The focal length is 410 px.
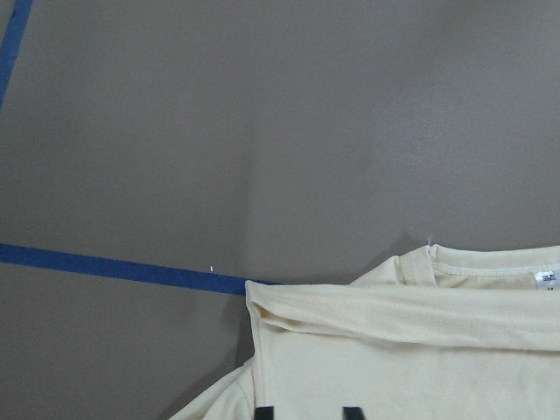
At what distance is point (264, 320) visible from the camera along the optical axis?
0.750 ft

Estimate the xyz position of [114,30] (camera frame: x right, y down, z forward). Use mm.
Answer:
(-103, -113, 252)

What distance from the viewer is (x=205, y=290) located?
231mm

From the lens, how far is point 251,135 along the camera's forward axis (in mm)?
251

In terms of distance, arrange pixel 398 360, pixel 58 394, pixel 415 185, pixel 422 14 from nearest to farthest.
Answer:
pixel 58 394 → pixel 398 360 → pixel 415 185 → pixel 422 14

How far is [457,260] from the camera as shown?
0.829 feet

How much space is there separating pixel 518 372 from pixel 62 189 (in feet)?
0.946

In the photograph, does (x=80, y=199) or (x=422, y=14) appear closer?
(x=80, y=199)

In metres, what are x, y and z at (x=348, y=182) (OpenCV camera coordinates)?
(0.042, -0.019, 0.253)

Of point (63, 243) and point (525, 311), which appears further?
point (525, 311)

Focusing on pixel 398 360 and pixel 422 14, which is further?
pixel 422 14

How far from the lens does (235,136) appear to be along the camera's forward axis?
249 mm

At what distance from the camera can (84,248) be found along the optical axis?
8.89 inches

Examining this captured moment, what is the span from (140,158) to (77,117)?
44mm

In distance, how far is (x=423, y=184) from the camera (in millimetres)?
260

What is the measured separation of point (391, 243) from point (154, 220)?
0.142 metres

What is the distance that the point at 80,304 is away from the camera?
0.220m

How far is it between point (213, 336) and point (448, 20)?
0.263m

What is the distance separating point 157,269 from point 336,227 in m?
0.107

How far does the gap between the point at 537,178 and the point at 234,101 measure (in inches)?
8.17

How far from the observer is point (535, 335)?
9.82 inches

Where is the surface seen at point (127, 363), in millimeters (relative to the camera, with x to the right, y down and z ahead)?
(-82, 81, 218)

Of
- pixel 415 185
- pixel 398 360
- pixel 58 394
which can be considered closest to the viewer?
pixel 58 394
